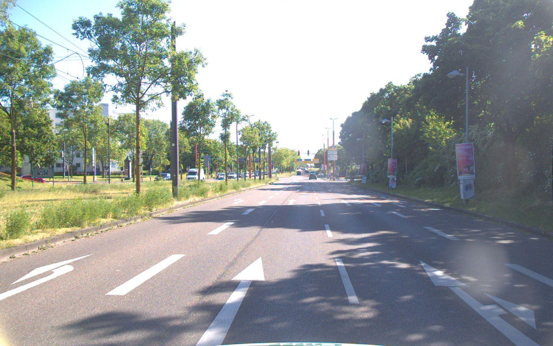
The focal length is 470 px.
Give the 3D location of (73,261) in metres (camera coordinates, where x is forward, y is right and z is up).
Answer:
(7.84, -3.50, -1.47)

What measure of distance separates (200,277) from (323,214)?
10.7m

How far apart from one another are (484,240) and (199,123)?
69.3ft

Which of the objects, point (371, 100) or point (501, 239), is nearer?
point (501, 239)

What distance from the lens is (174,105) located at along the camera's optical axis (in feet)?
73.9

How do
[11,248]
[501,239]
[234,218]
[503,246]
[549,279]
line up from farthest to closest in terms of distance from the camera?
1. [234,218]
2. [501,239]
3. [503,246]
4. [11,248]
5. [549,279]

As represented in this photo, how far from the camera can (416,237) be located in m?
11.3

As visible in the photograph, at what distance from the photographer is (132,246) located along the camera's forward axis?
31.1 ft

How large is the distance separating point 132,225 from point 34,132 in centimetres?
4584

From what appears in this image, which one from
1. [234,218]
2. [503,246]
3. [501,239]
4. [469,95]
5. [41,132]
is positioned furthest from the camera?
[41,132]

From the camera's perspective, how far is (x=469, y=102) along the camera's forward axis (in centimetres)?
2494

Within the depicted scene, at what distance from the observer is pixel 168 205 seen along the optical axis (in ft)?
60.9

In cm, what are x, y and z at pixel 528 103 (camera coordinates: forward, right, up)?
(2350, 1250, 320)

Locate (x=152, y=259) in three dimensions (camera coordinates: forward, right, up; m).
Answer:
(8.08, -2.24, -1.48)

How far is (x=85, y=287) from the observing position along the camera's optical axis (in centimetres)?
619

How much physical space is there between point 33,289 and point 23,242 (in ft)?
11.0

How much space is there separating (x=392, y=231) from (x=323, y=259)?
15.8 ft

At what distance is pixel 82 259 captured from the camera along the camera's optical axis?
26.4 feet

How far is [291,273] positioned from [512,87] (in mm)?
18201

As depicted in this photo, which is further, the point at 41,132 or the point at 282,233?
the point at 41,132

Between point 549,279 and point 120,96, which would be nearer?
point 549,279

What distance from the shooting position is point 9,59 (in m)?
26.3

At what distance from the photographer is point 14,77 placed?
2647 centimetres
